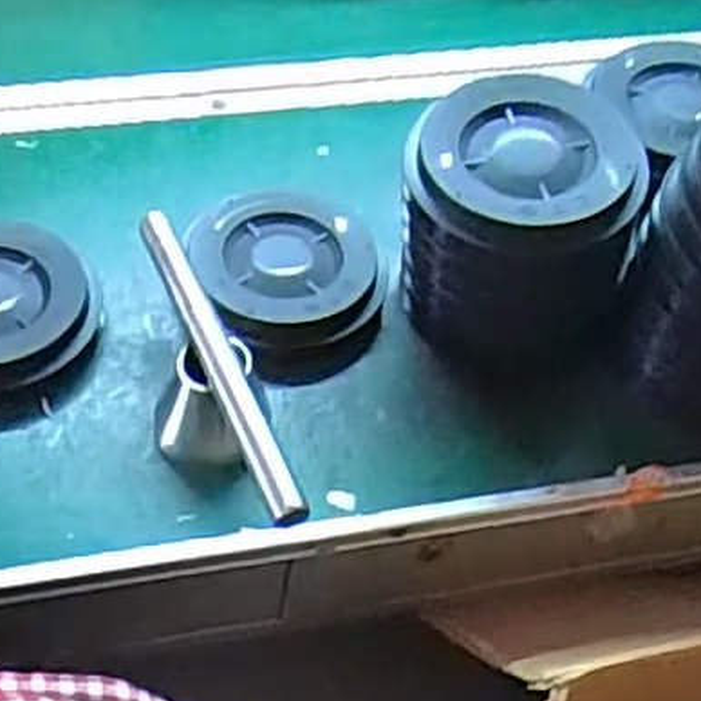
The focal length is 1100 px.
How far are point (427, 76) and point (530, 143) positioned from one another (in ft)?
0.792

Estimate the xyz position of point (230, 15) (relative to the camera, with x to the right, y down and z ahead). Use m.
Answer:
(-0.096, -0.266, 0.887)

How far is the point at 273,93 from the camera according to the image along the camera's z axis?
2.586 ft

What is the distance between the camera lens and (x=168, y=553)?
1.772 ft

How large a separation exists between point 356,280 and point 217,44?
37.0cm

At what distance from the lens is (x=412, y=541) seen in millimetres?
577

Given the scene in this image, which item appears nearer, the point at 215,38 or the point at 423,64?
the point at 423,64

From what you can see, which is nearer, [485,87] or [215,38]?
[485,87]

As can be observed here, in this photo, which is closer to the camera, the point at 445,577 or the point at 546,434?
the point at 546,434

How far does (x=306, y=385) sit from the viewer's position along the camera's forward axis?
61.9 centimetres

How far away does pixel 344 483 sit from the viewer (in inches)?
23.20

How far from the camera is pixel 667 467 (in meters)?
0.611

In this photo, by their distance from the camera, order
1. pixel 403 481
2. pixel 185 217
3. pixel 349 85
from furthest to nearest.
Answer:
pixel 349 85 → pixel 185 217 → pixel 403 481

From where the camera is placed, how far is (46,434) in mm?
576

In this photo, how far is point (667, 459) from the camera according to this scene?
613 mm

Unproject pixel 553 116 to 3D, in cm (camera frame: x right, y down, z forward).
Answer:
(10.8, -12.4, 60.3)

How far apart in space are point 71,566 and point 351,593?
7.66 inches

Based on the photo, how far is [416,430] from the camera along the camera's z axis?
24.19 inches

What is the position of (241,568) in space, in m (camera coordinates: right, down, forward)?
(-0.056, 0.112, 0.558)

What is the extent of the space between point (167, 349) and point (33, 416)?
0.086 metres

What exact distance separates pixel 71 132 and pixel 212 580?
32.9 cm

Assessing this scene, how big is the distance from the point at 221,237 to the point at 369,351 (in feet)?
0.365

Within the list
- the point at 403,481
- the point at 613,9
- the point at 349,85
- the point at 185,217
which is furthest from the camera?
the point at 613,9
